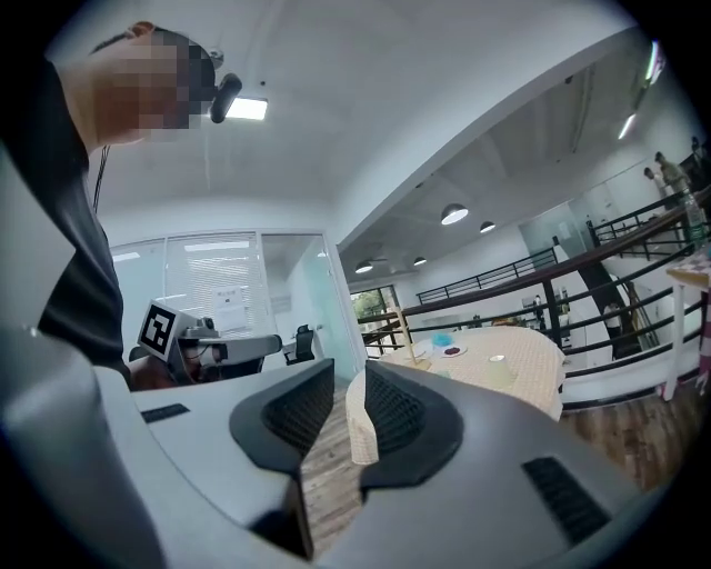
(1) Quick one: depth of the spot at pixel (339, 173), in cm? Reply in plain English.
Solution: The estimated depth of the spot at pixel (339, 173) from the camera is 239.6cm.
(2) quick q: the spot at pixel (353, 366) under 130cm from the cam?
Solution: no
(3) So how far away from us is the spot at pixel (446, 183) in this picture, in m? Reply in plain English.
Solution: The spot at pixel (446, 183) is at a depth of 3.767m.
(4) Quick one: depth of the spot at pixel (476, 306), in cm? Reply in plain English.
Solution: Seen from the camera, the spot at pixel (476, 306) lies at a depth of 552.5cm.
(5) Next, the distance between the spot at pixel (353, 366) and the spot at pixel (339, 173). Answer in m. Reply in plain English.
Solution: The Euclidean distance from the spot at pixel (353, 366) to the spot at pixel (339, 173) measures 2.909m.
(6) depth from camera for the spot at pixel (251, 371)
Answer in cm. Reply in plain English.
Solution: The spot at pixel (251, 371) appears at a camera distance of 20.1cm.
